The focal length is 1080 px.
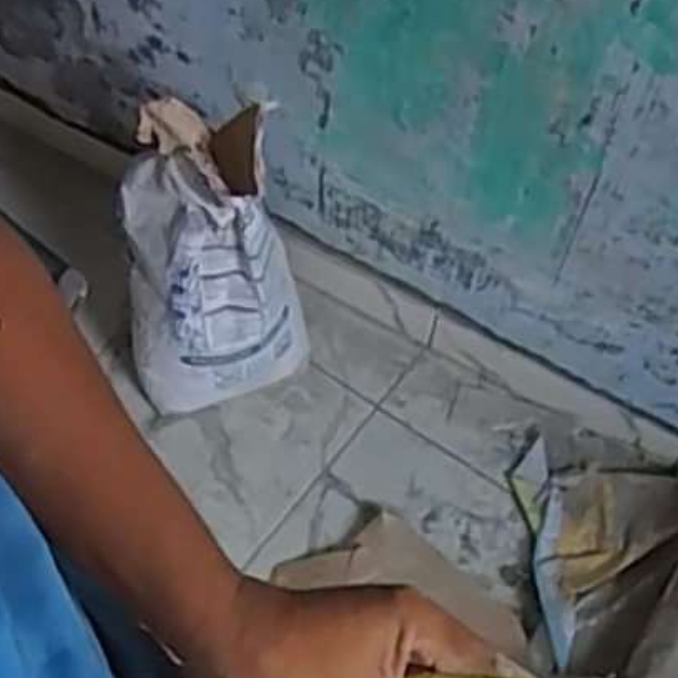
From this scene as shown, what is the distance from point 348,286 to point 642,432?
1.624ft

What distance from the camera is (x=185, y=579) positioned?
410 millimetres

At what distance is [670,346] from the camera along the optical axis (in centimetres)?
142.9

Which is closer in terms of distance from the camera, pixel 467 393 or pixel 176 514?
pixel 176 514

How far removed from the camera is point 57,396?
0.427 m

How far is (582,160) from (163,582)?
98.6 centimetres

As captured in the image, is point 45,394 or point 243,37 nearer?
point 45,394

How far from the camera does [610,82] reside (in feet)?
3.874

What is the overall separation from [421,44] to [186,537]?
3.213 feet

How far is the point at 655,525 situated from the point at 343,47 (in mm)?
780

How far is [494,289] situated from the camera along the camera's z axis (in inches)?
60.44

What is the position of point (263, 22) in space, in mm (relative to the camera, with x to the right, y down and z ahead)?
(-98, -400, 1403)

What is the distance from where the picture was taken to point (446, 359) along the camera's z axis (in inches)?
67.32

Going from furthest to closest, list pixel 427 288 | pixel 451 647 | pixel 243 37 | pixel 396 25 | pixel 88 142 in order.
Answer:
pixel 88 142, pixel 427 288, pixel 243 37, pixel 396 25, pixel 451 647

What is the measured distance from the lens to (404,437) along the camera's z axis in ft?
5.448

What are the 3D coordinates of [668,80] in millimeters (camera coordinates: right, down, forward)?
(329, -257, 1140)

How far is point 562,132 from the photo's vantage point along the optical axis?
126.9cm

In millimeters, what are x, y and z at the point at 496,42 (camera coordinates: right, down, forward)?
(169, -323, 1229)

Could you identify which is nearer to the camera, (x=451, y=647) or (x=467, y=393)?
(x=451, y=647)

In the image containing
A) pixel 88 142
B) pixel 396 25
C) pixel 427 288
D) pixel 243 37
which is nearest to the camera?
pixel 396 25

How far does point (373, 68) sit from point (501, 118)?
175mm

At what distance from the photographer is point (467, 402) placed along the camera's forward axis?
1.689 meters

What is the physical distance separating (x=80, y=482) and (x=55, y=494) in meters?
0.011
